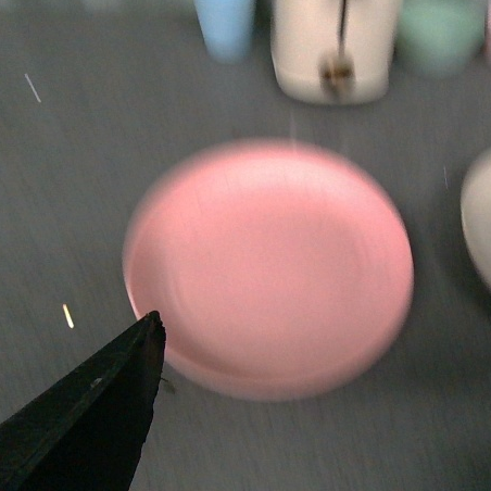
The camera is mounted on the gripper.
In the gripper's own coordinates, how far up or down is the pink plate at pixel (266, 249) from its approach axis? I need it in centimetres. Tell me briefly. It's 13.5 cm down in the gripper's frame.
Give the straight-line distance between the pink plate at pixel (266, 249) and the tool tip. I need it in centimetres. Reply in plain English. Straight-line range from the fingertips to the pink plate: 29.0 cm.
